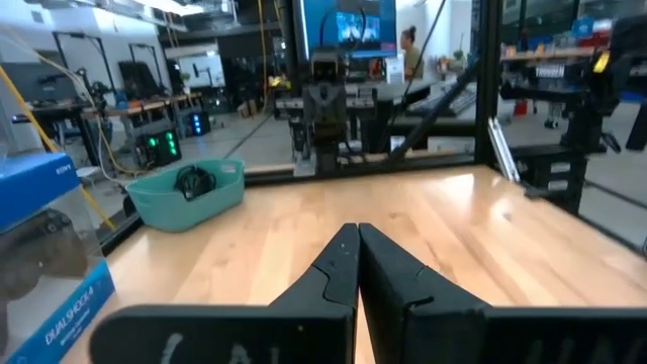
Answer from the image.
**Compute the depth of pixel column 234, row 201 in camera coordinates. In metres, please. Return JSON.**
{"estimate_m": 0.66}

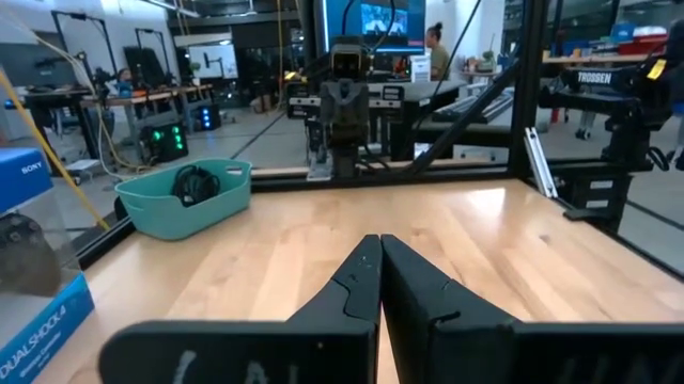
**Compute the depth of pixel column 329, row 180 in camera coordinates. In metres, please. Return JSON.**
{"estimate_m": 0.72}

